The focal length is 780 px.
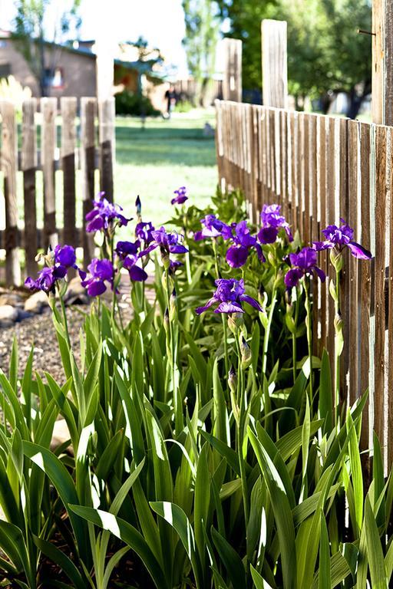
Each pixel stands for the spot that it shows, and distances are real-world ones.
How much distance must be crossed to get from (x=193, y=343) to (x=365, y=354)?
2.12ft

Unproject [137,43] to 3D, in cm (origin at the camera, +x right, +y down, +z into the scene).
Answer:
(-288, -1233, 3828)

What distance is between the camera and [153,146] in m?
21.4

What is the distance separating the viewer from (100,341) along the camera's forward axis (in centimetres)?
246

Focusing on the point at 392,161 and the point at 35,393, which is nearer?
the point at 392,161

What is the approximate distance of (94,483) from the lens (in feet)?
6.88

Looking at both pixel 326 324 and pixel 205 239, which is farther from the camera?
pixel 205 239

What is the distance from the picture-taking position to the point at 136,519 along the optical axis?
202 cm

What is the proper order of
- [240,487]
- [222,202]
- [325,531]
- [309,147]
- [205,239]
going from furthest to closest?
[222,202] → [205,239] → [309,147] → [240,487] → [325,531]

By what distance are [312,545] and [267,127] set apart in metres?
2.97

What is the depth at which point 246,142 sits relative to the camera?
5352 mm

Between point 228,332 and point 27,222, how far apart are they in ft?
12.7

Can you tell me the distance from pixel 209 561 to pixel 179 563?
0.12 m

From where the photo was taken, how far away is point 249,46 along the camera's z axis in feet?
133

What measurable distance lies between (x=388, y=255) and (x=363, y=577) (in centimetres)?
86

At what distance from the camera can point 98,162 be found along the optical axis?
645 cm

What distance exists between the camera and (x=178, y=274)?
13.4 ft

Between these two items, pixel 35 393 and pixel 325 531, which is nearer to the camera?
pixel 325 531

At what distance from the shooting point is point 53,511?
2219mm

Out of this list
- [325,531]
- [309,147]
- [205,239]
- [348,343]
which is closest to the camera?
[325,531]

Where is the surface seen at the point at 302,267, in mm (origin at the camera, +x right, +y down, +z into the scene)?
(314, -81, 2309)

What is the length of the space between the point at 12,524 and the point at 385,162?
4.37 feet

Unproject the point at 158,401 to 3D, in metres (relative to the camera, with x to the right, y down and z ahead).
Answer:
(-0.11, 0.32, 2.36)
